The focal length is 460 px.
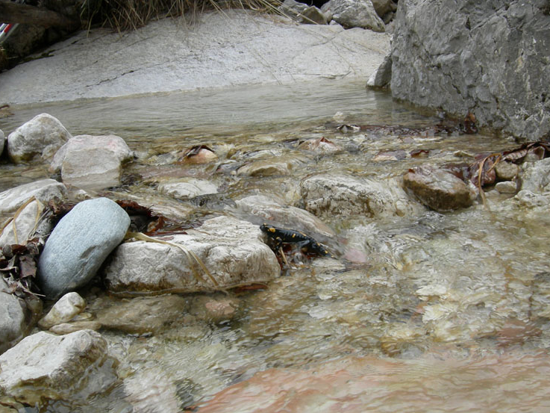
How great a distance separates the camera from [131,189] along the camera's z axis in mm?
2913

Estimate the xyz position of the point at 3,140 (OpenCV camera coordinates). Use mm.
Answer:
(-2189, -529, 3652)

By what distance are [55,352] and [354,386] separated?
884 millimetres

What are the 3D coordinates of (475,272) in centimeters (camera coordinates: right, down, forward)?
(78, 25, 180)

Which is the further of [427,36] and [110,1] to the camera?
[110,1]

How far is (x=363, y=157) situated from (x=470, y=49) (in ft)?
4.54

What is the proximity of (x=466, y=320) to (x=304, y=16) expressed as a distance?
8.56 meters

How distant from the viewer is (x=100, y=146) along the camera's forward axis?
3366 mm

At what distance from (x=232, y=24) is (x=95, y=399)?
825 centimetres

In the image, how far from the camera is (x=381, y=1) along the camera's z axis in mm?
10745

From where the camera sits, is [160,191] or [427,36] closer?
[160,191]

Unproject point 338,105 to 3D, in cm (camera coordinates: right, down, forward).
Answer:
(71, -113, 515)

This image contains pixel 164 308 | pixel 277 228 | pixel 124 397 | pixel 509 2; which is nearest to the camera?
pixel 124 397

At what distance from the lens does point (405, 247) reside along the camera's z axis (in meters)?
2.10

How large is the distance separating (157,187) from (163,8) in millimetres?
7046

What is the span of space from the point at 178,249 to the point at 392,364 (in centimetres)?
93

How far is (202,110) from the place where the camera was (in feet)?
18.0

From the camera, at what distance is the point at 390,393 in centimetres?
109

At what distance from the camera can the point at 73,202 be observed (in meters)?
2.33

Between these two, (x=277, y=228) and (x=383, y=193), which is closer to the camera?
(x=277, y=228)

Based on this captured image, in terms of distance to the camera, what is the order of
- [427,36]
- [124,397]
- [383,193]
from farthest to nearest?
[427,36] → [383,193] → [124,397]

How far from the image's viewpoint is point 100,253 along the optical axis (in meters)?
1.82

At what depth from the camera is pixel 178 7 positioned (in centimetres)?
861
